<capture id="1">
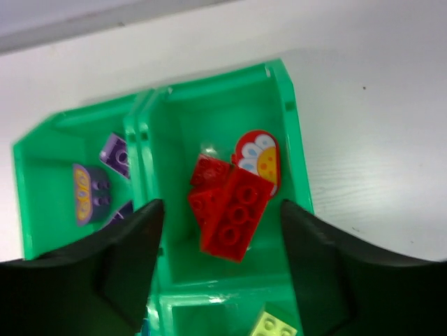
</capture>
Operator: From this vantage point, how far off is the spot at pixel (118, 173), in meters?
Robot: 0.274 m
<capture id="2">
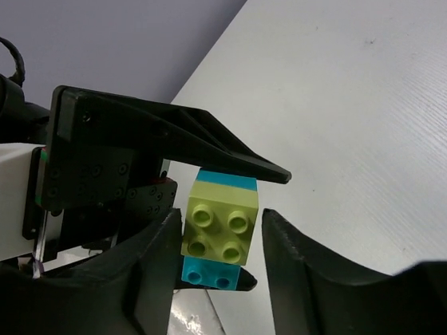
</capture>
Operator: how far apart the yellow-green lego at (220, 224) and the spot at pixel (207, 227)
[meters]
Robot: 0.006 m
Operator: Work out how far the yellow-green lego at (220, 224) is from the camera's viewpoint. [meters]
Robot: 0.143 m
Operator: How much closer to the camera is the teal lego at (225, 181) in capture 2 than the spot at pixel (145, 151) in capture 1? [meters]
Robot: 0.049 m
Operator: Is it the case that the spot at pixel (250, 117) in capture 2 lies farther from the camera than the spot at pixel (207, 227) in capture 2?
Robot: yes
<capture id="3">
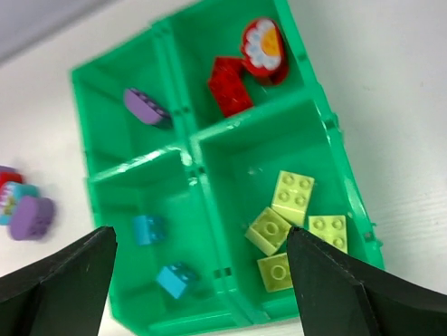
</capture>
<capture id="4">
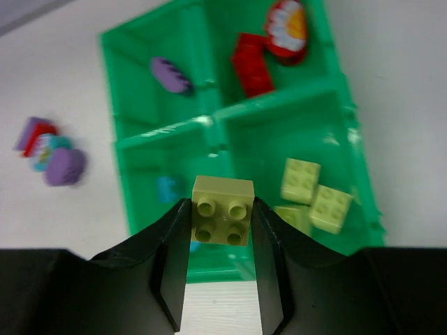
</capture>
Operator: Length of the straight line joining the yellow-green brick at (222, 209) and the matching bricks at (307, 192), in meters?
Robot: 0.173 m
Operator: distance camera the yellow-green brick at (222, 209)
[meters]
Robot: 0.139 m
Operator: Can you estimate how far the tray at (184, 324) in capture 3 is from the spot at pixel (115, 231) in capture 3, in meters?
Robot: 0.114 m
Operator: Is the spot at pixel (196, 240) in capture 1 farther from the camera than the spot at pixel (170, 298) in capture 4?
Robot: yes
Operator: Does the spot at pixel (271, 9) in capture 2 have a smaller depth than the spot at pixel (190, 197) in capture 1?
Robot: no
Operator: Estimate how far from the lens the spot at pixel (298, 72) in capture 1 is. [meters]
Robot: 0.267 m
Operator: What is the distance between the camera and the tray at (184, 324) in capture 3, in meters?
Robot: 0.334 m
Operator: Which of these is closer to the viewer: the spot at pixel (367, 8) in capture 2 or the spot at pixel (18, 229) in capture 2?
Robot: the spot at pixel (18, 229) in capture 2
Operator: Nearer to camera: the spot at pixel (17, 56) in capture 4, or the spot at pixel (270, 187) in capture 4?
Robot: the spot at pixel (270, 187) in capture 4
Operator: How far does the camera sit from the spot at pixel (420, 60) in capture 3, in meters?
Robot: 0.345 m
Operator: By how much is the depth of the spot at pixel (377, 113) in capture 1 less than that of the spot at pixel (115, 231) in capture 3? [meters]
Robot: 0.104 m
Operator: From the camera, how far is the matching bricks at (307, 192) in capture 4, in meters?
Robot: 0.287 m
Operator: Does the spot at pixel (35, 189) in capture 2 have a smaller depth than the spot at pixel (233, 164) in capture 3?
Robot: yes
